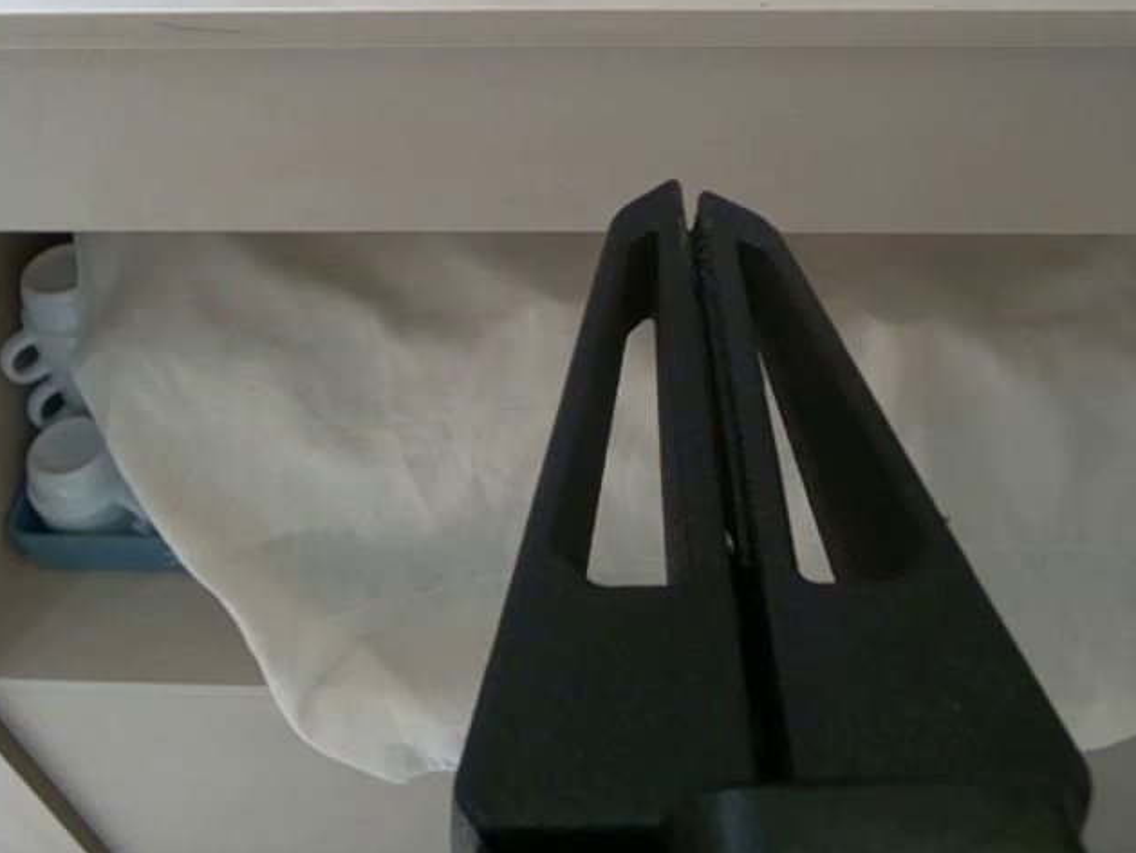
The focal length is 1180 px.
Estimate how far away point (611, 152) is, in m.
0.43
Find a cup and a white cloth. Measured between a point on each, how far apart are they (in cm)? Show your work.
Cup: at (76, 488), depth ~ 76.5 cm
White cloth: at (318, 367), depth ~ 70.9 cm
Difference across the image ~ 19.1 cm
Depth difference = 76.5 - 70.9 = 5.6 cm
Straight-line distance = sqrt(difference across the image**2 + depth difference**2) = sqrt(19.1**2 + 5.6**2) = 19.9 cm
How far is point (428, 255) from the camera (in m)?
0.72
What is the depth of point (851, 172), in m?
0.43
